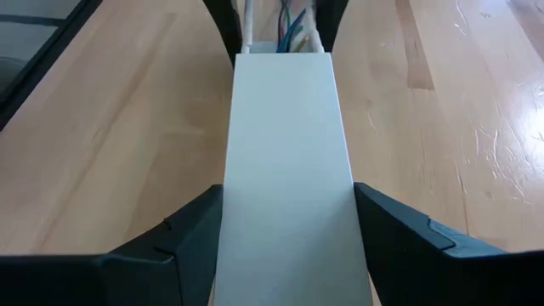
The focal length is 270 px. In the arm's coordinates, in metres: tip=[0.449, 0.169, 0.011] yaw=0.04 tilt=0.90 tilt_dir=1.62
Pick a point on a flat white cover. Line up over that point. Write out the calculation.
Flat white cover: at (285, 161)
Going straight down, the gripper lands at: (298, 198)
Gap right in the image ~ -0.006 m
Gap up in the image ~ 0.012 m
Image right, in the arm's axes = (cos(yaw), sin(yaw)) = (cos(0.04), sin(0.04)) = (0.999, 0.040)
Image up, in the arm's axes = (-sin(yaw), cos(yaw)) = (-0.040, 0.999)
Move = gap right * image right + gap up * image up = -0.006 * (0.999, 0.040) + 0.012 * (-0.040, 0.999) = (-0.006, 0.012) m
New position = tip + move = (0.449, 0.169) + (-0.006, 0.012) = (0.443, 0.181) m
Length of the move = sqrt((-0.006)**2 + 0.012**2) = 0.013 m
Lined up to begin with (within 0.02 m)? 0.013 < 0.02, so yes
